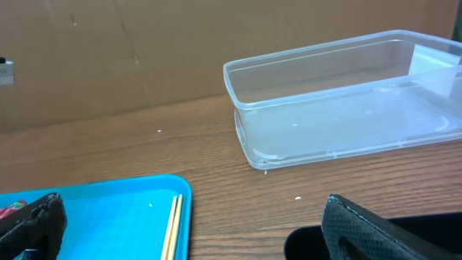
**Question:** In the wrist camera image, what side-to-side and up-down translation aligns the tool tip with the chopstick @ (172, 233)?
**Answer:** That's 2.4 cm to the left and 18.1 cm down.

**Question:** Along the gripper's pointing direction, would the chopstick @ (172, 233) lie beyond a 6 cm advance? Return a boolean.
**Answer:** true

